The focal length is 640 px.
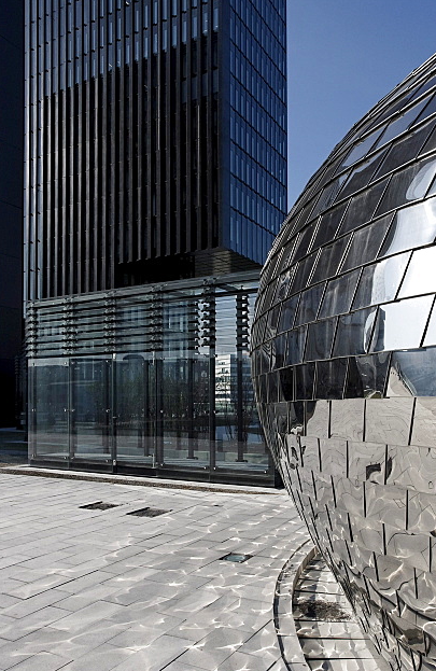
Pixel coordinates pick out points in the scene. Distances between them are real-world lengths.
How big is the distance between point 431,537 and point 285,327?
4.93 ft

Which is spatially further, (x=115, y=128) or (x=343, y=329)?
(x=115, y=128)

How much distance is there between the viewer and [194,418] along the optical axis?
14239 millimetres

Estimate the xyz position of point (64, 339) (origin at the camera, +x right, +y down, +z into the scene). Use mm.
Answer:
(-4030, 93, 16996)

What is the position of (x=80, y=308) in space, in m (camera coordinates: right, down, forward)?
(-3.54, -0.71, 16.60)

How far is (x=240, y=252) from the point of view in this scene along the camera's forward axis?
1900 inches

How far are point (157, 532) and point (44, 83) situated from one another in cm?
5562

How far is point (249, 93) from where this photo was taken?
49495mm

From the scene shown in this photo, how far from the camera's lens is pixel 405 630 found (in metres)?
2.96

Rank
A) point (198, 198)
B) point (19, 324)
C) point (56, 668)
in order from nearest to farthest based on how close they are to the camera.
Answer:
point (56, 668) < point (19, 324) < point (198, 198)

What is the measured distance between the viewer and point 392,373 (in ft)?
8.09

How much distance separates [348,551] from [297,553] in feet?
15.9

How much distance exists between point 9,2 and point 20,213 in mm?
11640

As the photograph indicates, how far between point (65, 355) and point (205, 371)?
470 cm

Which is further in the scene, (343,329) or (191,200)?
(191,200)

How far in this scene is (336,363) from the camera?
287 cm

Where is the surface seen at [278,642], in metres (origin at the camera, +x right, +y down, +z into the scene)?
(0.49, 2.45, 5.20)

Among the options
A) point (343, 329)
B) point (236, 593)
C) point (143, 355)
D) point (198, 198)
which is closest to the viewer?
point (343, 329)

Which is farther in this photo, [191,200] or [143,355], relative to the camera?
[191,200]

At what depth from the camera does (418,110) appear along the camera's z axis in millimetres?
2972

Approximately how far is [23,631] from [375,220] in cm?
466

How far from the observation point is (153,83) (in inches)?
1920

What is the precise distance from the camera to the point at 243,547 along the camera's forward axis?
817cm
